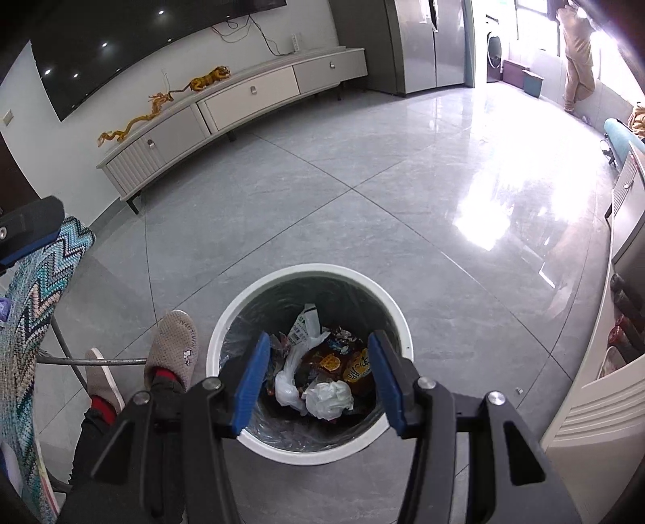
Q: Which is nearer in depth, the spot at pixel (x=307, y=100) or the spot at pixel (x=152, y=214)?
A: The spot at pixel (x=152, y=214).
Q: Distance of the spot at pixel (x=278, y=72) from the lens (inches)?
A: 41.5 inches.
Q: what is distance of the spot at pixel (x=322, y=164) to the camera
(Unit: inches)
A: 36.1 inches.
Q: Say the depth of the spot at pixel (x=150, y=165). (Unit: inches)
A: 39.4 inches.
